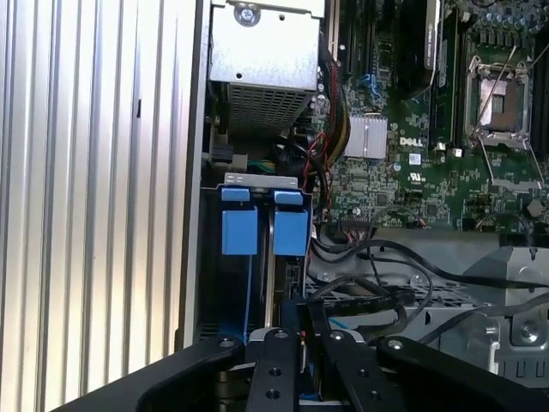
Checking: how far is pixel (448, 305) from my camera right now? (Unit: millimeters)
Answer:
approx. 285 millimeters
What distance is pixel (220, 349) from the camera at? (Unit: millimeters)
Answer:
approx. 99 millimeters
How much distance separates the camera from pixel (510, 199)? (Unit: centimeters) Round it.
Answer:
approx. 37 centimeters
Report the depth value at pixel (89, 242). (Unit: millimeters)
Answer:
approx. 335 millimeters
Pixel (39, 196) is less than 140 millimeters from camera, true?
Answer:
no
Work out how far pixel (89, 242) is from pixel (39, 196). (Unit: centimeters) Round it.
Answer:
approx. 7 centimeters
